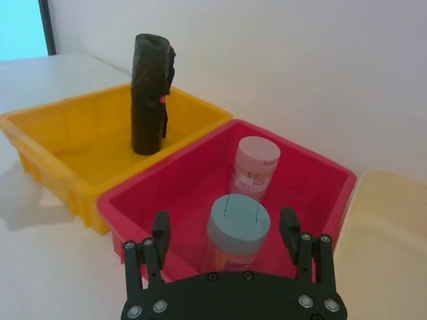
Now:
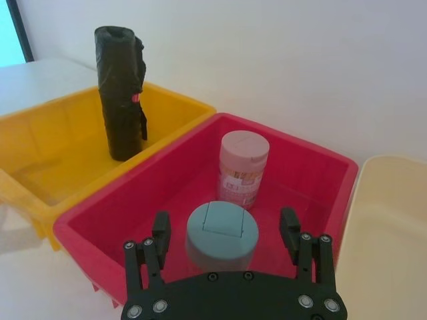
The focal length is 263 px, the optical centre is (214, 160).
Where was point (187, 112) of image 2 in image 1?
[206, 116]
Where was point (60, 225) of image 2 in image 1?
[102, 202]
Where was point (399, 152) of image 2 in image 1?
[394, 168]
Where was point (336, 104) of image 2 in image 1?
[341, 120]
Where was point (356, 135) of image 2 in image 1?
[357, 149]
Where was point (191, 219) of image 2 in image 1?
[215, 207]
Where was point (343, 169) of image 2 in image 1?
[343, 179]
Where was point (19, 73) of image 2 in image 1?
[45, 65]
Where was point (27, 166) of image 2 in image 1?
[58, 151]
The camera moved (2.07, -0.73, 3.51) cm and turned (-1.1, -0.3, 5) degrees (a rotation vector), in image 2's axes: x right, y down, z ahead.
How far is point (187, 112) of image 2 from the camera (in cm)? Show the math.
Match in image 1: (206, 116)
Lens distortion: small
With the camera's turn undone = (206, 116) rotated by (1.1, 0.3, -5) degrees = (203, 112)
Shift in x = 203 - 187 = 16 px
Pixels from centre = 203 - 214 = -11 px
Depth = (focal length * move right - pixels from centre * move ahead) / shift = (263 * 2.07 - (-11) * 3.51) / 16 = (544.41 - (-38.61)) / 16 = 583.02 / 16 = 36.4 cm
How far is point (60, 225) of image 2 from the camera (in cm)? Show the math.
Match in image 1: (102, 202)
Lens distortion: small
With the camera's turn undone = (102, 202) rotated by (1.1, 0.3, -5) degrees = (108, 206)
Shift in x = 108 - 60 = 48 px
Pixels from centre = 108 - 214 = -106 px
Depth = (focal length * move right - pixels from centre * move ahead) / shift = (263 * 2.07 - (-106) * 3.51) / 48 = (544.41 - (-372.06)) / 48 = 916.47 / 48 = 19.1 cm
